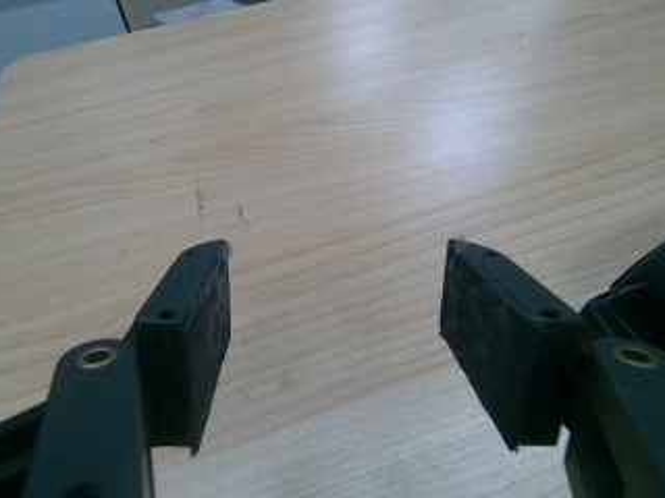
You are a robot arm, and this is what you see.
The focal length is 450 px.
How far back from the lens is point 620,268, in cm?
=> 20.3
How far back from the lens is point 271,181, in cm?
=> 25.5
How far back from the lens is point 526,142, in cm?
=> 26.6
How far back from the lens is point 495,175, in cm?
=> 24.8
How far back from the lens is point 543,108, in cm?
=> 28.8
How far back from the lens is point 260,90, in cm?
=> 32.7
